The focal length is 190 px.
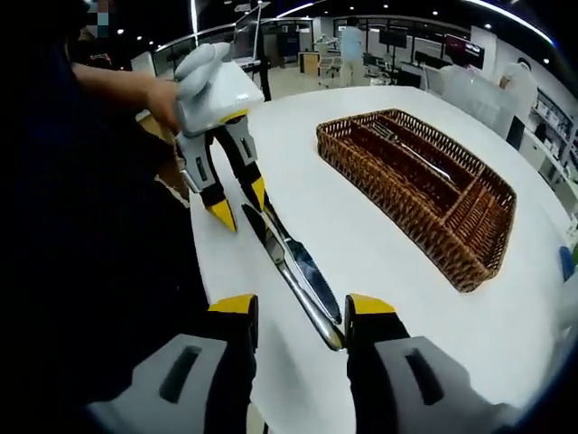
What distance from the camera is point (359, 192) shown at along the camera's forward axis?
276 mm

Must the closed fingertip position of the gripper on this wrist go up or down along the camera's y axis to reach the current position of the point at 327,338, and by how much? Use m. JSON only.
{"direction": "down", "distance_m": 0.068}

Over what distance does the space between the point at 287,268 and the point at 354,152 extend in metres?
0.18

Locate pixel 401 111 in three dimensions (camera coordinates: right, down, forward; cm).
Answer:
(24.7, -24.1, 37.0)

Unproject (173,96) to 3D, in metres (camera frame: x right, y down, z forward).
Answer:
(-0.141, -0.128, 0.150)

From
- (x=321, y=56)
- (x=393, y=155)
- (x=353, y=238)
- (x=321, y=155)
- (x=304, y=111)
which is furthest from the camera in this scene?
(x=321, y=56)

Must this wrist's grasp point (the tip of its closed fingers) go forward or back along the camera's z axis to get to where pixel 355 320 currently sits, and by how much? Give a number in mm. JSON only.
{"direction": "back", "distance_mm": 49}

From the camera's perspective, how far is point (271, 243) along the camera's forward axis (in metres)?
0.23

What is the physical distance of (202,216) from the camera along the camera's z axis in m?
0.27

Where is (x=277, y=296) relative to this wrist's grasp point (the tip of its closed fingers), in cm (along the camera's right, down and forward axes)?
(-3.4, 3.5, 5.8)

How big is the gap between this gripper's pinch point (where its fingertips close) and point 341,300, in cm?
7.1

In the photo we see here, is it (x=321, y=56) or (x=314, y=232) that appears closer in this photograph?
(x=314, y=232)

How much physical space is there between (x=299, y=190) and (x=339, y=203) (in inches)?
2.50

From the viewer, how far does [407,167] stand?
0.26 metres

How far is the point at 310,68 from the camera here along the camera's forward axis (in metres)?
3.77

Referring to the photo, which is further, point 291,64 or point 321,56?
point 291,64

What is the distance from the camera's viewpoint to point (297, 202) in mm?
269

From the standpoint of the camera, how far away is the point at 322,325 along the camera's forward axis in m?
0.16

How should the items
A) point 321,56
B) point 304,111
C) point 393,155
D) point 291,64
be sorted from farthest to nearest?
point 291,64
point 321,56
point 304,111
point 393,155

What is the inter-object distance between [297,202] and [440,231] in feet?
0.62

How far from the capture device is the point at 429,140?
0.34 meters

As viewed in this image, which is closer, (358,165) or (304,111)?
(358,165)

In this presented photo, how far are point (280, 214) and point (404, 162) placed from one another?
21.1cm

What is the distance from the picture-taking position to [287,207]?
26.4 centimetres

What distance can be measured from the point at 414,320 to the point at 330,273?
0.11 meters

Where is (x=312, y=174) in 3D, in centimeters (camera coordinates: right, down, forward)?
(2.0, -5.8, 30.7)

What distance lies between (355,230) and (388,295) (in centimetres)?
9.2
